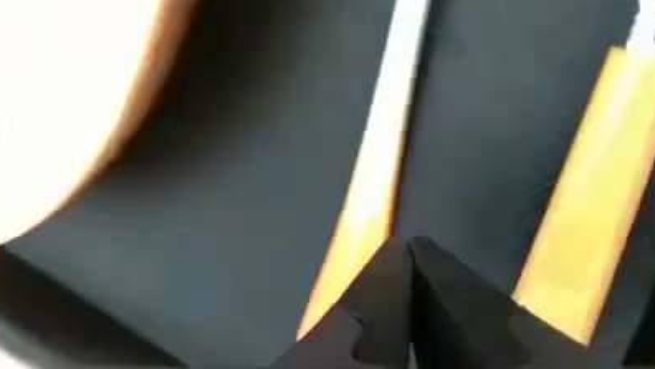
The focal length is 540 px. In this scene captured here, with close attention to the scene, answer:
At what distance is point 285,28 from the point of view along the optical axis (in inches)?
5.34

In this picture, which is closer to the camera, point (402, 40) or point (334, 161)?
point (402, 40)

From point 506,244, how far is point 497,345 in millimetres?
62

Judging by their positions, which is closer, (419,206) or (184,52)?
(419,206)

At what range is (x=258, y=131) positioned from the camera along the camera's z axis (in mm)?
147

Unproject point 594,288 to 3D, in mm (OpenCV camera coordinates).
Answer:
(52, 20, 102)

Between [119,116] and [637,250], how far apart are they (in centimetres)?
11.6

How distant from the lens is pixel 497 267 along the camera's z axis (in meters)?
0.122

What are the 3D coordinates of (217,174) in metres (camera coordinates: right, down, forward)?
(-0.032, -0.003, 0.157)

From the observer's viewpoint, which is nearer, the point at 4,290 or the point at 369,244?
the point at 369,244

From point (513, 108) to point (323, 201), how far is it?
5.4 cm

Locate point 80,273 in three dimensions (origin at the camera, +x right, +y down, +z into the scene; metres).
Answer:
(-0.090, 0.032, 0.200)

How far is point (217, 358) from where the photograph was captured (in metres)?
0.174

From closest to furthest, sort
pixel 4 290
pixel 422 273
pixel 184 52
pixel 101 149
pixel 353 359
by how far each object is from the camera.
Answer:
pixel 353 359
pixel 422 273
pixel 101 149
pixel 184 52
pixel 4 290

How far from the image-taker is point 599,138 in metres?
0.097

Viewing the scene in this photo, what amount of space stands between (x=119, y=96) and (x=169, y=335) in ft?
0.305

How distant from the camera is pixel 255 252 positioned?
157 mm

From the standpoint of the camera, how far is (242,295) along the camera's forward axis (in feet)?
0.534

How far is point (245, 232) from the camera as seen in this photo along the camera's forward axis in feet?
0.515

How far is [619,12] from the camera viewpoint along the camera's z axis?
9.9 cm

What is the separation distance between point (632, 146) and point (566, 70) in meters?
0.021

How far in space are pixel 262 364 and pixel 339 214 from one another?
0.190ft

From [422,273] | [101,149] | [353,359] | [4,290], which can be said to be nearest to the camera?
[353,359]
